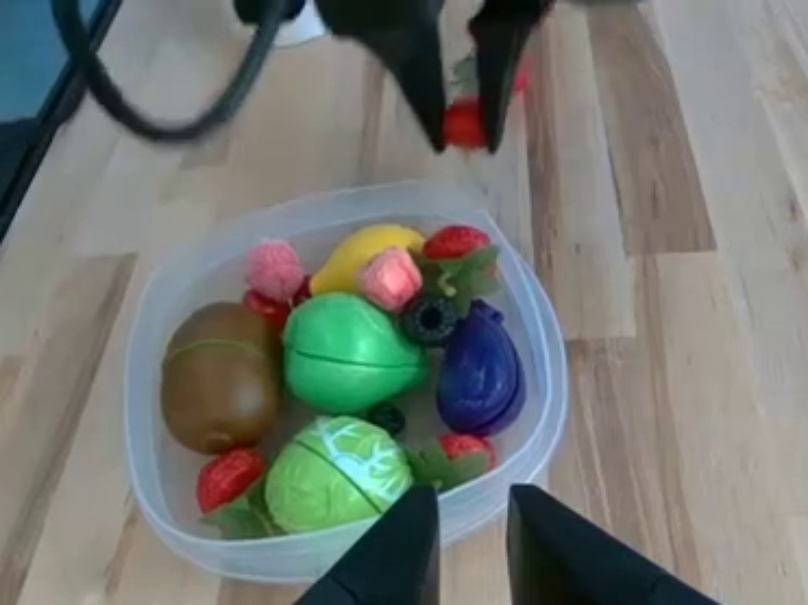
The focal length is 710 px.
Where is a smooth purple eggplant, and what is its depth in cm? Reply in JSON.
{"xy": [480, 394], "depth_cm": 27.8}
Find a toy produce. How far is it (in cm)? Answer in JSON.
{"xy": [218, 381], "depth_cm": 28.7}
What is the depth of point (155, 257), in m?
0.395
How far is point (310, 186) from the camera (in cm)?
41.0
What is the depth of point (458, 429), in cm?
28.6
